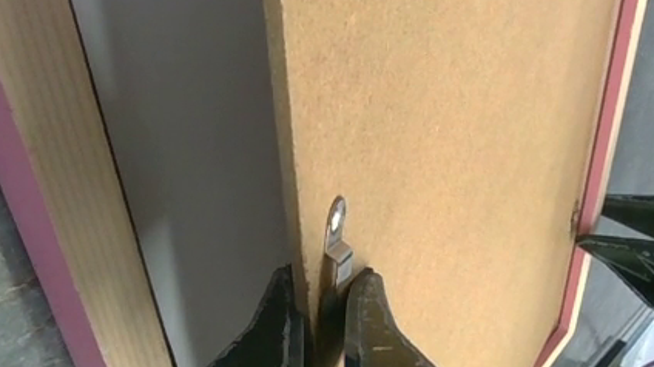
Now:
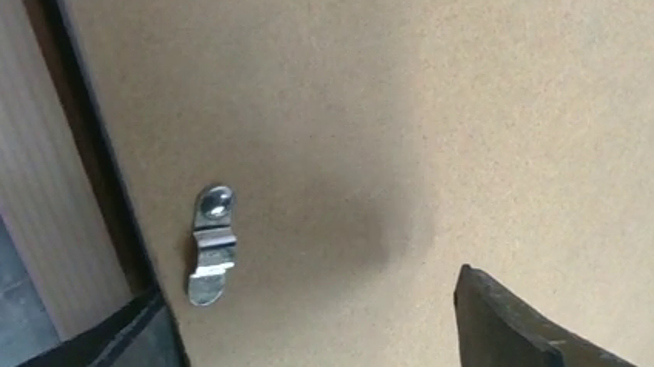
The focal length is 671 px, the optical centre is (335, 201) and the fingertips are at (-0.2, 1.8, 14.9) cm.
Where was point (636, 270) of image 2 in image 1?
[522, 222]
